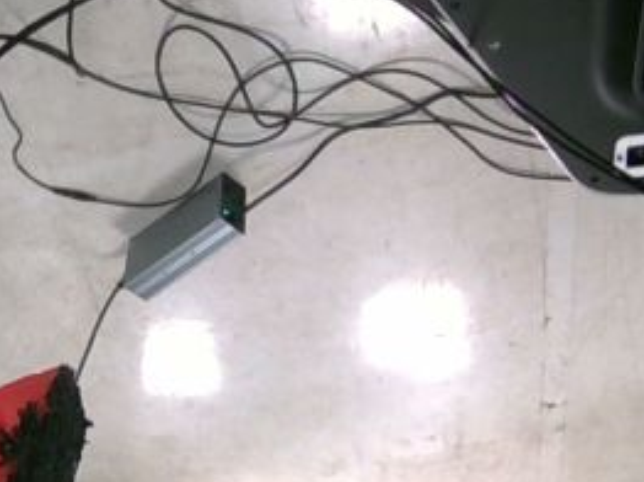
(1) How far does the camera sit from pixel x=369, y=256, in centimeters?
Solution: 157.9
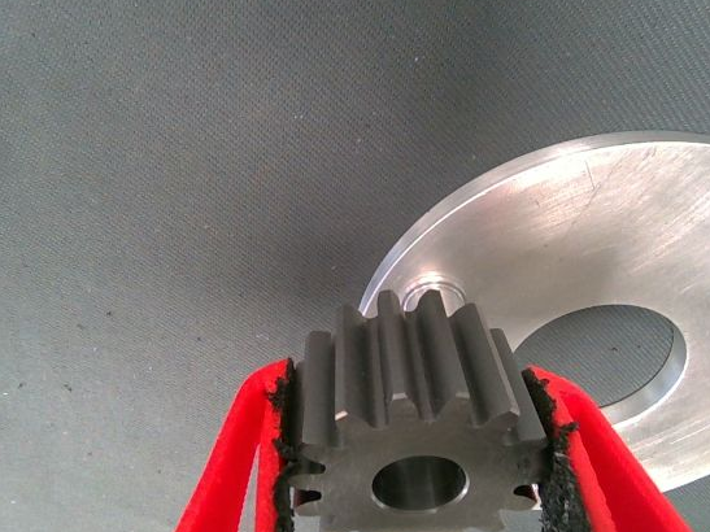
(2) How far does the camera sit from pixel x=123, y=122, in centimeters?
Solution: 11.6
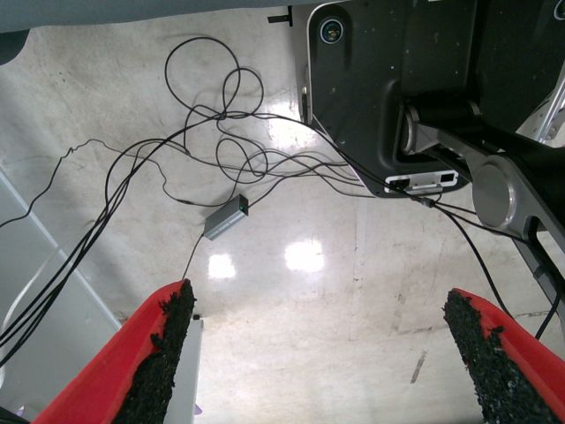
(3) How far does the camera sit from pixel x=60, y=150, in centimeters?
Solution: 120.4
